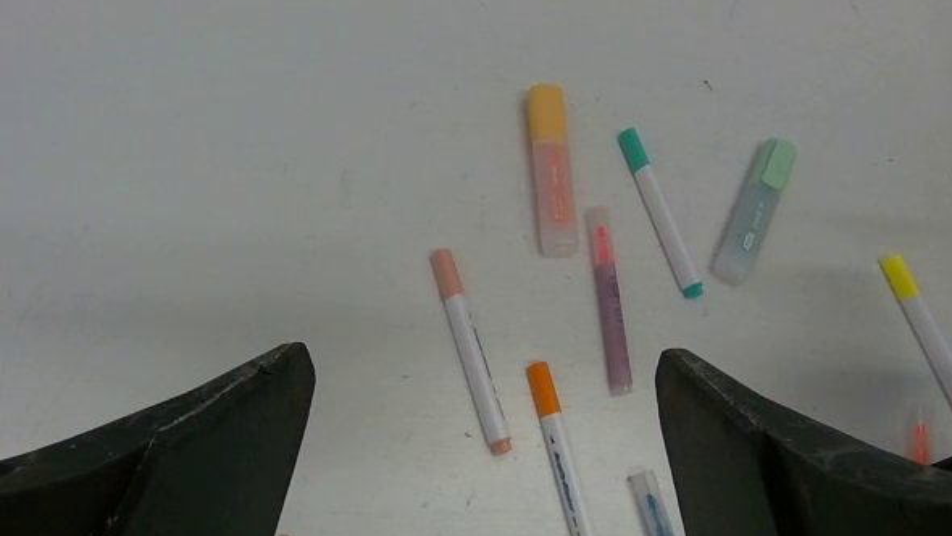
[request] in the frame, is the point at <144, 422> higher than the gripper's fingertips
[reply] no
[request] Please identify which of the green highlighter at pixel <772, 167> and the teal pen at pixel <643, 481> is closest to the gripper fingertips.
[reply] teal pen
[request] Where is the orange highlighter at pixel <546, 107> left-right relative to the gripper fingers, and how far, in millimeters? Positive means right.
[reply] +31
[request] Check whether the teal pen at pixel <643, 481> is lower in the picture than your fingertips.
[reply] yes
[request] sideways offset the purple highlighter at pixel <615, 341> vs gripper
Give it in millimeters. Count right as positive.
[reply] +71
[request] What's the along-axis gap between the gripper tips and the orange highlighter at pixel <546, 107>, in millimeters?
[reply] 274
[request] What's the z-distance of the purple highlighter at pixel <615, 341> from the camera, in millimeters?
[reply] 379
